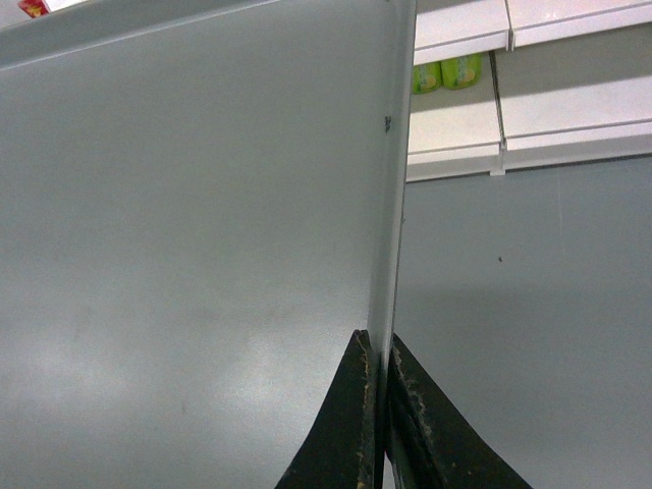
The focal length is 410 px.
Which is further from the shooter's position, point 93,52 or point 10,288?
point 93,52

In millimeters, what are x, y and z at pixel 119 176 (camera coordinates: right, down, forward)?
(-86, -30, 162)

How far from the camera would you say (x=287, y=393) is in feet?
0.349

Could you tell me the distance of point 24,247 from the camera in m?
0.164

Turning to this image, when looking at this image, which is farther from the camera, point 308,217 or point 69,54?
point 69,54

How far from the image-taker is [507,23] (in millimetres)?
801

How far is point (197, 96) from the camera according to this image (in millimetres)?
167

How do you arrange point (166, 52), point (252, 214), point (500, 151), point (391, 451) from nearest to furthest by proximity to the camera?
point (391, 451), point (252, 214), point (166, 52), point (500, 151)

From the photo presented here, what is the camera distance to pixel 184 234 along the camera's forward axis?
139 millimetres

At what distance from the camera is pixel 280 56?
0.528 ft

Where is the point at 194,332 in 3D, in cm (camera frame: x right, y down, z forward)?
(-4.3, 2.5, 12.4)

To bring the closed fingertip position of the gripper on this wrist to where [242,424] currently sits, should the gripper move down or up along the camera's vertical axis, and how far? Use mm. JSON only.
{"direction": "down", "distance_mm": 23}

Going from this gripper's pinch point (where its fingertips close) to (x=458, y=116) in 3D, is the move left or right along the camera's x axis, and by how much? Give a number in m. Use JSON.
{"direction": "right", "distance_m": 0.309}

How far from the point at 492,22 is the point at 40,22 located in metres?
0.839

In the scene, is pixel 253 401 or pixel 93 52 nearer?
pixel 253 401

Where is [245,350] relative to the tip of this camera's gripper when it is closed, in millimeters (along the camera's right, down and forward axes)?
(-35, 6, 15)

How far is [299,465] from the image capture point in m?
0.061

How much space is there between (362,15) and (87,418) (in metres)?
0.167

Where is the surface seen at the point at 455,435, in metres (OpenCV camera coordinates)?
(0.020, 0.031, 0.067)

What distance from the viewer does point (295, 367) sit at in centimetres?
10.9

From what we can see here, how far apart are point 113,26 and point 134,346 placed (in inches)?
6.31

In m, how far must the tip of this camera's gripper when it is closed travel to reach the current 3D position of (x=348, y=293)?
0.016

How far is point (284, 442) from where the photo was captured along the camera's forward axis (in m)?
0.102

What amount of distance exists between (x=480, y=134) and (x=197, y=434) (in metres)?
1.041

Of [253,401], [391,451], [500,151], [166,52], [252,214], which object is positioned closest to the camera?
[391,451]

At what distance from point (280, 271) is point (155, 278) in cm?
4.6

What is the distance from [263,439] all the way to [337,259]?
0.170 feet
